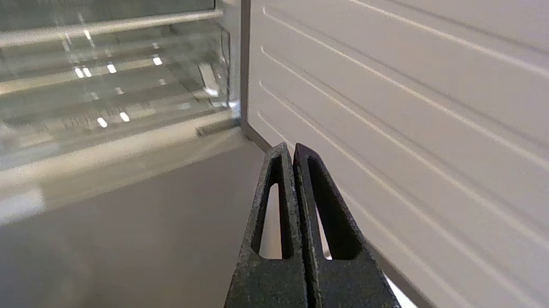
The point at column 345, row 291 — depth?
7.2 centimeters
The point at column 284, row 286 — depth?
7.4 centimeters
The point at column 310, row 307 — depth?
7.1 centimeters
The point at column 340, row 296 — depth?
7.1 centimeters
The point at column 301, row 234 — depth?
9.0 centimeters
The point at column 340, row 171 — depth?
45.5 centimeters
